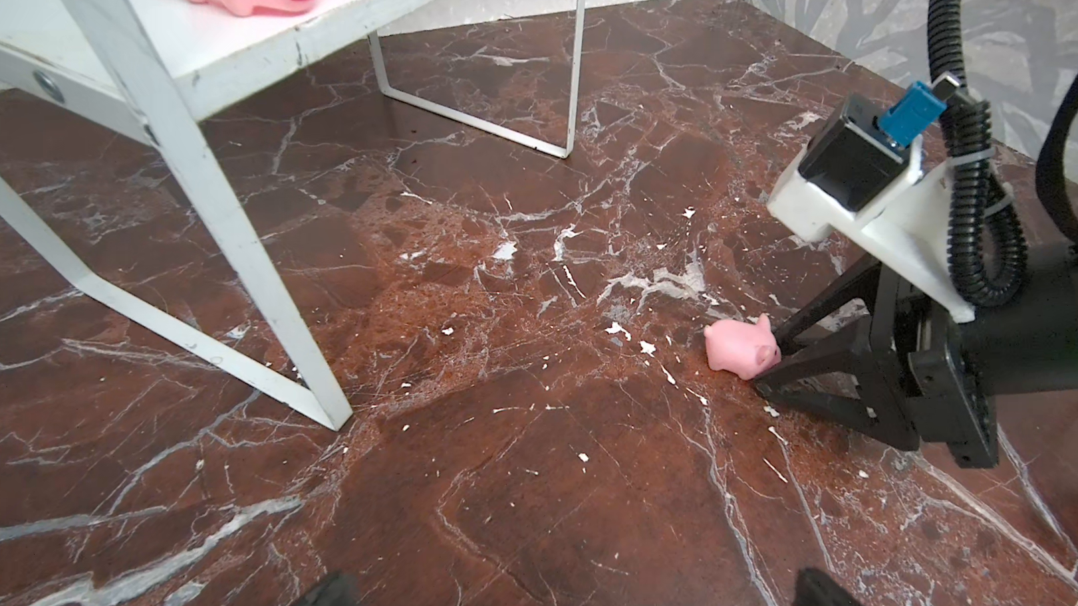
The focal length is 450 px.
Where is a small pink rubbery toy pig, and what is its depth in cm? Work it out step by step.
Position in the image: (741, 345)
Edges: (707, 353), (776, 343)
Size in the image = sqrt((776 - 707)**2 + (353 - 343)**2) = 70 px
Actual size ~ 4.1 cm
Depth = focal length * actual size / size in the image = 450 * 4.1 / 70 = 26.4 cm
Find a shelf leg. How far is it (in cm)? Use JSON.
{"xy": [391, 92], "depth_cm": 43.8}
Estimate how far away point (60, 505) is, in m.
0.208
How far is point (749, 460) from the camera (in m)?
0.249
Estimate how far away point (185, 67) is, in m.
0.122
